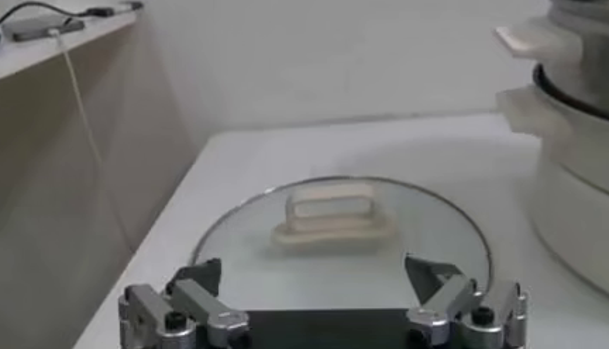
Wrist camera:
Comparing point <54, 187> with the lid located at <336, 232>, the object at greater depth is point <54, 187>.
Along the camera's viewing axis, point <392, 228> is 430 mm out.
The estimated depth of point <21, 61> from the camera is 462 mm.
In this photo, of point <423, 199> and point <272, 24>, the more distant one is point <272, 24>.
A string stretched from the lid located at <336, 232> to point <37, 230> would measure 750 mm.
